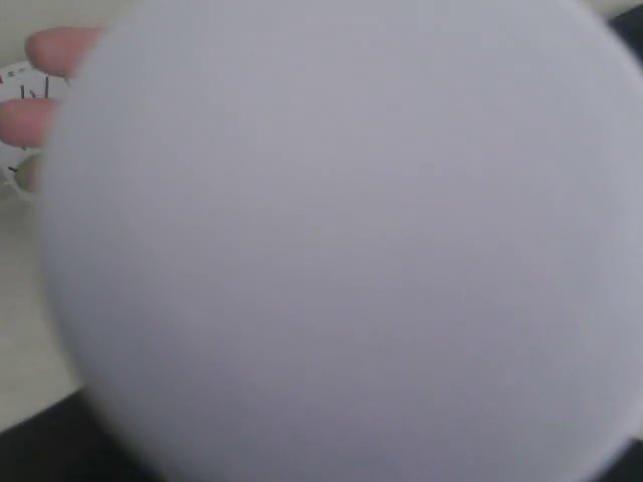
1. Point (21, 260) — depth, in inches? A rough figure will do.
Somewhere near 11 in.
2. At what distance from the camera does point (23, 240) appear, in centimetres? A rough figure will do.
It's about 27 cm away.
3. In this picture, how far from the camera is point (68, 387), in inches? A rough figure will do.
It's 11 in away.
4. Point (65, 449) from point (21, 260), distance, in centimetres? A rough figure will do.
~24 cm
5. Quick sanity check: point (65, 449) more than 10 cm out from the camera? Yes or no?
no
